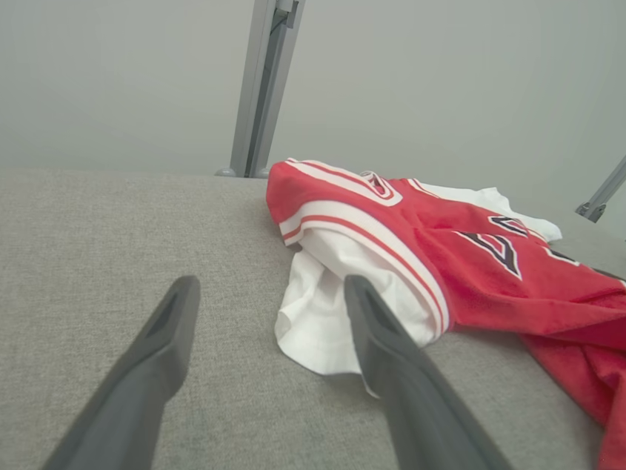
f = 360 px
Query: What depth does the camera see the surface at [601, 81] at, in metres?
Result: Around 0.827 m.
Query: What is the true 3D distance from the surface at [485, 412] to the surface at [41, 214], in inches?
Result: Around 11.2 in.
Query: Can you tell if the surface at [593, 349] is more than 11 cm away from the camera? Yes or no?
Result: Yes.
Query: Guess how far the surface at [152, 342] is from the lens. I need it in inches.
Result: Around 3.0 in.
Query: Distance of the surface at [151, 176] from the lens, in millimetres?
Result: Around 323 mm.
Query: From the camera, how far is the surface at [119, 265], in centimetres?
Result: Around 20.0 cm.
